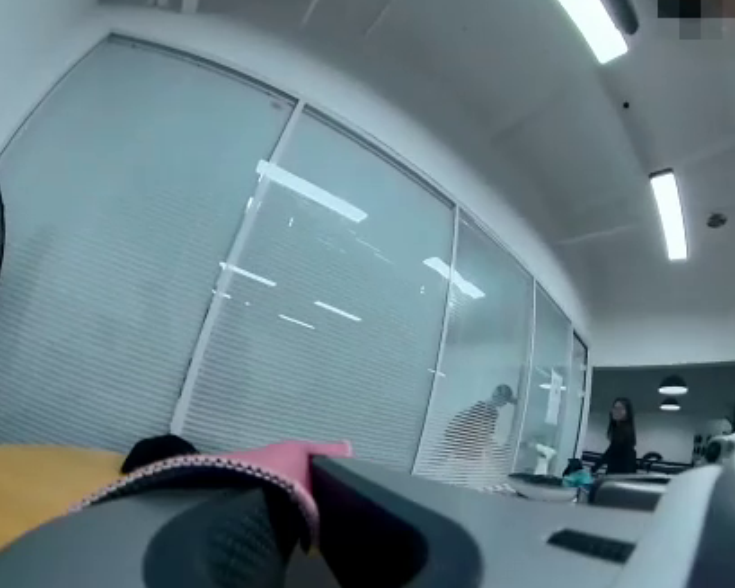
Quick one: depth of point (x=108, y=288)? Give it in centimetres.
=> About 59.9 cm from the camera.
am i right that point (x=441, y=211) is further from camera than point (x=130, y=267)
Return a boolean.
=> true
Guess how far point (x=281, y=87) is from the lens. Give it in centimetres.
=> The depth is 111.2 cm.
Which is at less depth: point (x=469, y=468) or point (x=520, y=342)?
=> That's point (x=469, y=468).
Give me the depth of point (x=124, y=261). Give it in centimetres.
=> Maybe 64.5 cm.
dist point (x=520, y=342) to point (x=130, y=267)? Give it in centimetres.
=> About 229.4 cm, straight-line.
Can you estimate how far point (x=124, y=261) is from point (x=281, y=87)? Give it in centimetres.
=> Somewhere around 106.7 cm.
